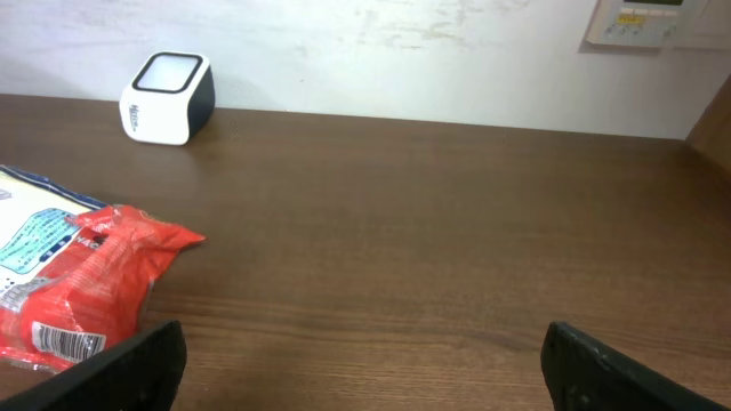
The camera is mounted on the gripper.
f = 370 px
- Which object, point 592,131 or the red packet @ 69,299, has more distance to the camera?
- point 592,131
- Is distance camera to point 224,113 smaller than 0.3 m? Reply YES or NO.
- NO
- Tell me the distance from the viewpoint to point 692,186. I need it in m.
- 0.507 m
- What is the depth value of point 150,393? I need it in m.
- 0.082 m
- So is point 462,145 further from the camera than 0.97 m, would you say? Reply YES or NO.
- NO
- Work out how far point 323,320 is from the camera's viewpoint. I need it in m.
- 0.288 m
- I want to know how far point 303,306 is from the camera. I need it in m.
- 0.297 m
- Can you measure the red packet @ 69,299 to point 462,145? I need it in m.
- 0.490 m
